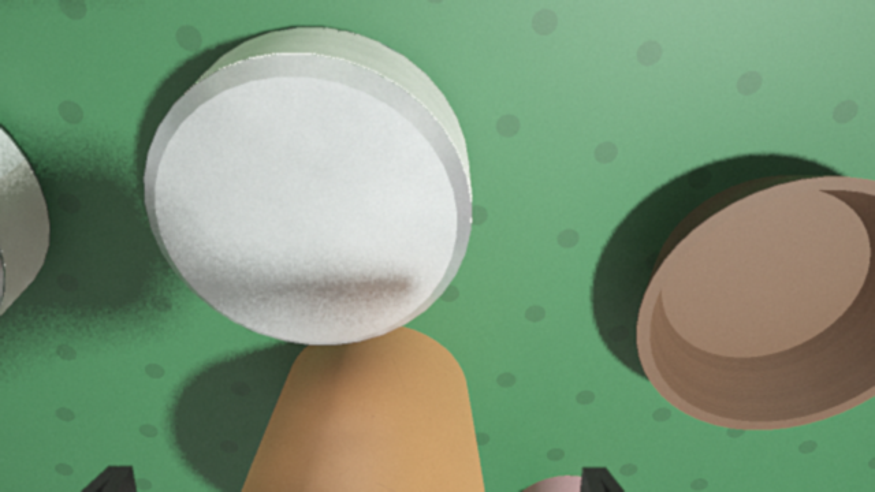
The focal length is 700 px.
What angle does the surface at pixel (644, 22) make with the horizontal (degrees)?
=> 0
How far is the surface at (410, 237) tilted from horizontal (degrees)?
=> 0
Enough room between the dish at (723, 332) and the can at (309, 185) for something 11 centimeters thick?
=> no
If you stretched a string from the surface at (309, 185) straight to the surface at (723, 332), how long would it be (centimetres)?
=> 15
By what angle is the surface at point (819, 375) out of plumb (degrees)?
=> 24
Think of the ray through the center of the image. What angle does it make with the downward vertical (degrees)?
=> 30
